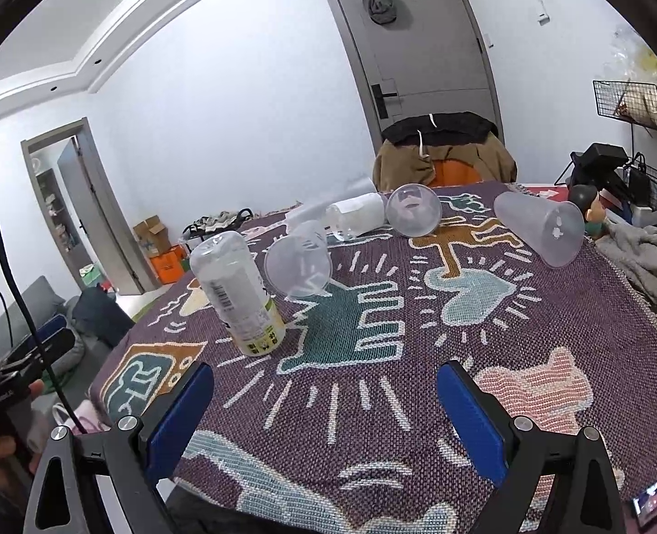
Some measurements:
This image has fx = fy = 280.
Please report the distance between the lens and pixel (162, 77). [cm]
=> I'd estimate 162.1 cm.
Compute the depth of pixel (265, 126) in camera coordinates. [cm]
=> 176.0 cm from the camera.
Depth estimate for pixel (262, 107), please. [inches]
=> The depth is 66.5 in.
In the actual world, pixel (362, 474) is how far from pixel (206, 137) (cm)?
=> Looks like 227.9 cm.
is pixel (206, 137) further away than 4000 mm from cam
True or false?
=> false
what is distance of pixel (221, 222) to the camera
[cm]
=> I'd estimate 198.4 cm.
